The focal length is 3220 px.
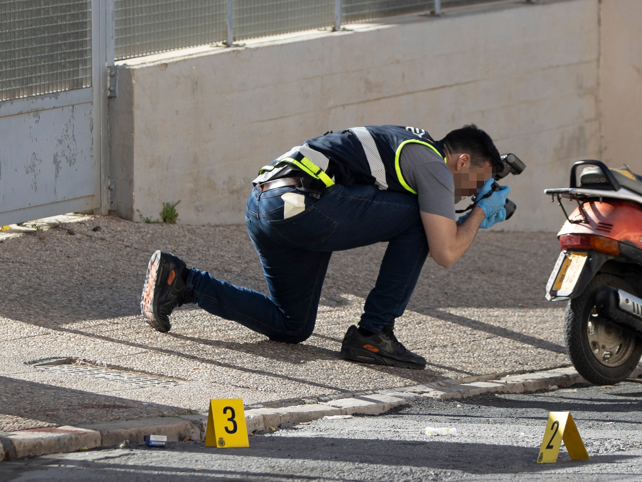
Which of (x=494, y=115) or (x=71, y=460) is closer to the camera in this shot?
(x=71, y=460)

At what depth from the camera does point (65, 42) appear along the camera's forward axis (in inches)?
848

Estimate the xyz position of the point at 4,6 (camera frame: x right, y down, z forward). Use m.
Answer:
(-2.03, -1.51, 20.69)

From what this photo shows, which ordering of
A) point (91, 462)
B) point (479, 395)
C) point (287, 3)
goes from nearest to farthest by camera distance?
1. point (91, 462)
2. point (479, 395)
3. point (287, 3)

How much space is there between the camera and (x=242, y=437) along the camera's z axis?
13336 mm

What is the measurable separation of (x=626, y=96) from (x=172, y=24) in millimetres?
7437

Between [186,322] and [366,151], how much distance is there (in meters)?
2.21

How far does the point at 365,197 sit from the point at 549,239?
1010 cm

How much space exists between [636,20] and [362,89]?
4.42m

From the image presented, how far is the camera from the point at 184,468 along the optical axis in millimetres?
12345

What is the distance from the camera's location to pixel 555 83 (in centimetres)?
2901

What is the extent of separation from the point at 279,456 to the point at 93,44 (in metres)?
9.37

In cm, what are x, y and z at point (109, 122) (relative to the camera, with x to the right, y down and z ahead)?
(-146, -82, 2222)

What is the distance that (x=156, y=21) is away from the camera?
75.0 feet

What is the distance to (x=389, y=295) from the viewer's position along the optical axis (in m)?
16.6

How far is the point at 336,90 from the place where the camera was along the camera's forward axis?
25.1m

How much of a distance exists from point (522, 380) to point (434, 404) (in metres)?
1.20

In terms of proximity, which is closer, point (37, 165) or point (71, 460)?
point (71, 460)

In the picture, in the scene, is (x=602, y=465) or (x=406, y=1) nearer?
(x=602, y=465)

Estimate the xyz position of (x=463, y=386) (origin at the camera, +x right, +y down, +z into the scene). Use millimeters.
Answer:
(720, 736, 16280)

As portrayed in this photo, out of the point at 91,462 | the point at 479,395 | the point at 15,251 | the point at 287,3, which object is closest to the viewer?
the point at 91,462

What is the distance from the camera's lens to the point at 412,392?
15874 mm

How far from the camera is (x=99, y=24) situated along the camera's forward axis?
72.1 ft
